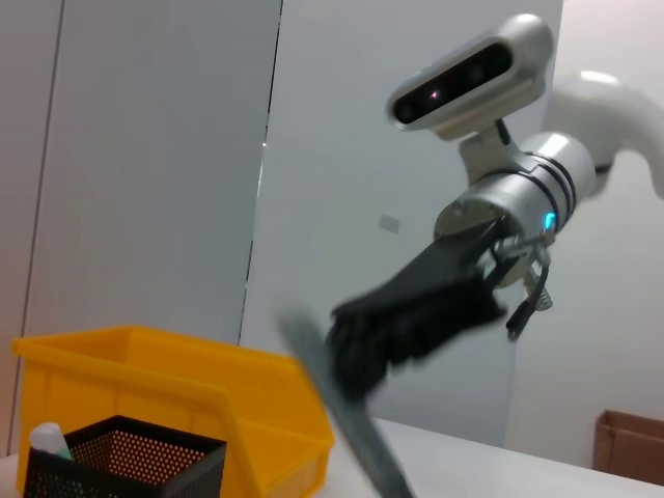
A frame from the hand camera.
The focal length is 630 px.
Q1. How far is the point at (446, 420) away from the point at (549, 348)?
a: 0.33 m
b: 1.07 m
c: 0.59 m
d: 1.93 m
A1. d

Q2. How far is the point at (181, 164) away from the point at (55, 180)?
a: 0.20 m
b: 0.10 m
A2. a

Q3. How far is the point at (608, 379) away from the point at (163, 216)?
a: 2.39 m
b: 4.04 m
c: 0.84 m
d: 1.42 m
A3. a

